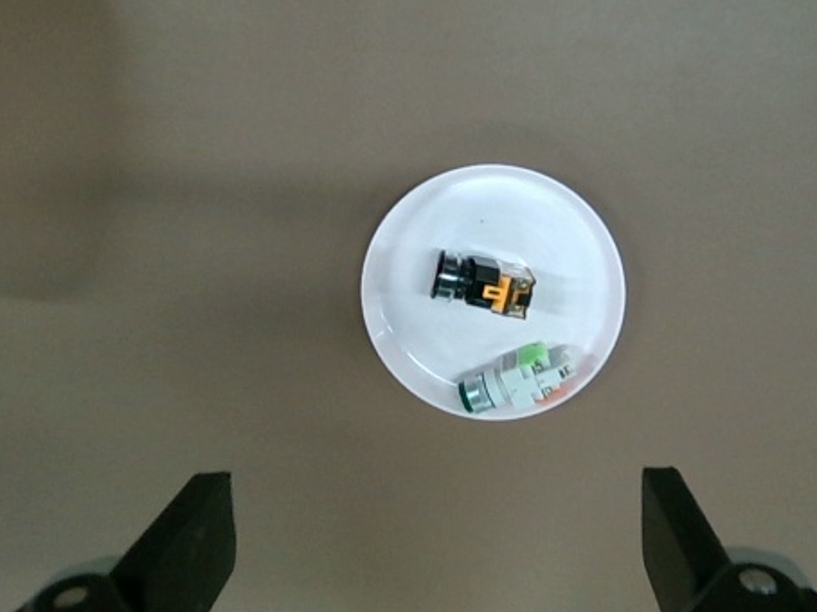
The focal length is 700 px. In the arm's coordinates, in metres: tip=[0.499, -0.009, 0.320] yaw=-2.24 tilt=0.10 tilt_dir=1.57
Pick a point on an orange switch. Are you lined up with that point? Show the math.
Orange switch: at (484, 281)
Spot straight below the gripper: (499, 230)
Offset right in the image ~ -0.008 m
Offset up in the image ~ -0.028 m
Image right, in the arm's axes = (cos(yaw), sin(yaw)) = (cos(-2.24), sin(-2.24)) = (-0.620, -0.784)
Image up, in the arm's axes = (-sin(yaw), cos(yaw)) = (0.784, -0.620)
Move = offset right * image right + offset up * image up = -0.008 * (-0.620, -0.784) + (-0.028) * (0.784, -0.620) = (-0.017, 0.024) m
Target = tip + move = (0.499, -0.009) + (-0.017, 0.024) = (0.482, 0.015) m
Length of the move = sqrt((-0.017)**2 + 0.024**2) = 0.029 m
Lined up (within 0.02 m)? 0.029 >= 0.02, so no
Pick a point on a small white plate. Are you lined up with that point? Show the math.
Small white plate: at (571, 258)
Spot straight below the gripper: (499, 230)
Offset right in the image ~ 0.050 m
Offset up in the image ~ -0.019 m
Image right, in the arm's axes = (cos(yaw), sin(yaw)) = (cos(-2.24), sin(-2.24)) = (-0.620, -0.784)
Image up, in the arm's axes = (-sin(yaw), cos(yaw)) = (0.784, -0.620)
Move = offset right * image right + offset up * image up = 0.050 * (-0.620, -0.784) + (-0.019) * (0.784, -0.620) = (-0.046, -0.027) m
Target = tip + move = (0.499, -0.009) + (-0.046, -0.027) = (0.453, -0.036) m
Length of the move = sqrt((-0.046)**2 + (-0.027)**2) = 0.053 m
Lined up (within 0.02 m)? 0.053 >= 0.02, so no
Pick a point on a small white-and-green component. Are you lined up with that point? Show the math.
Small white-and-green component: at (515, 380)
Spot straight below the gripper: (499, 230)
Offset right in the image ~ 0.011 m
Offset up in the image ~ -0.098 m
Image right, in the arm's axes = (cos(yaw), sin(yaw)) = (cos(-2.24), sin(-2.24)) = (-0.620, -0.784)
Image up, in the arm's axes = (-sin(yaw), cos(yaw)) = (0.784, -0.620)
Move = offset right * image right + offset up * image up = 0.011 * (-0.620, -0.784) + (-0.098) * (0.784, -0.620) = (-0.084, 0.052) m
Target = tip + move = (0.499, -0.009) + (-0.084, 0.052) = (0.415, 0.043) m
Length of the move = sqrt((-0.084)**2 + 0.052**2) = 0.099 m
Lined up (within 0.02 m)? 0.099 >= 0.02, so no
